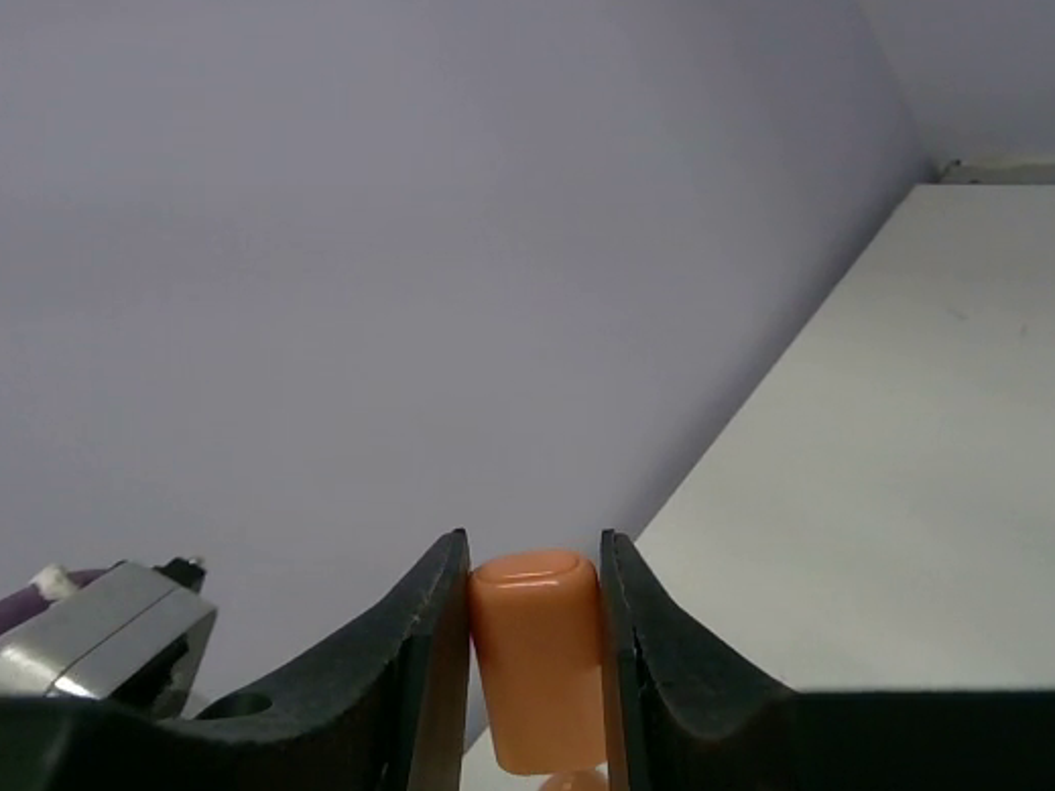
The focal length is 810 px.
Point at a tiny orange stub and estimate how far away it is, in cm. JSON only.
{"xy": [533, 602], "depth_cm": 13.9}
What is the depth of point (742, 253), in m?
0.660
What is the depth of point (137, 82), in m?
0.438
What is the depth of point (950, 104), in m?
0.657
